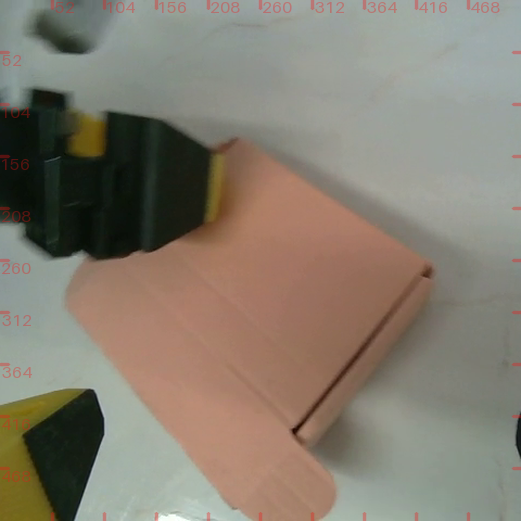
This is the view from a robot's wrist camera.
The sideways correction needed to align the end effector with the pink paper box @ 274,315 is 1.7 centimetres to the left.
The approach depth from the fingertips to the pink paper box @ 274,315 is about 10.3 centimetres.
